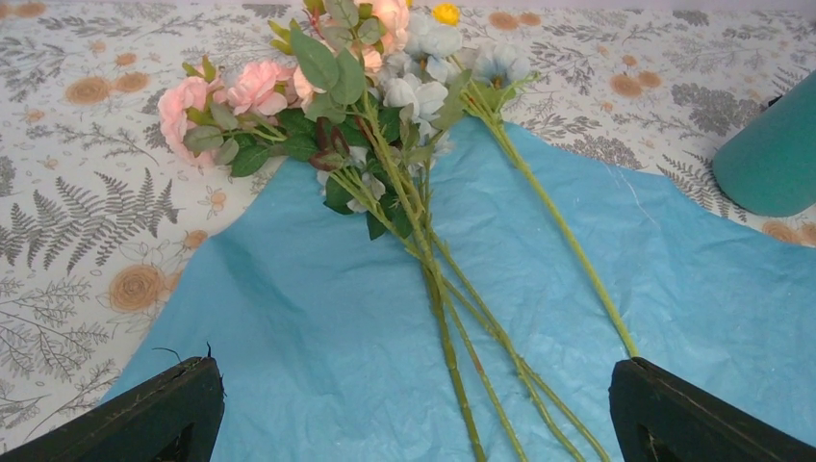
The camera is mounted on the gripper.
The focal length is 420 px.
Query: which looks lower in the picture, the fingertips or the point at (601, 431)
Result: the point at (601, 431)
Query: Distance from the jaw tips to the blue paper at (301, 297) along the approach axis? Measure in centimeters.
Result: 20.8cm
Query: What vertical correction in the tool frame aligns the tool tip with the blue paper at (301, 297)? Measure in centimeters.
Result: 12.0cm down
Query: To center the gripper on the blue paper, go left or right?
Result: left
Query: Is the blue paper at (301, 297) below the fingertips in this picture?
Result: no
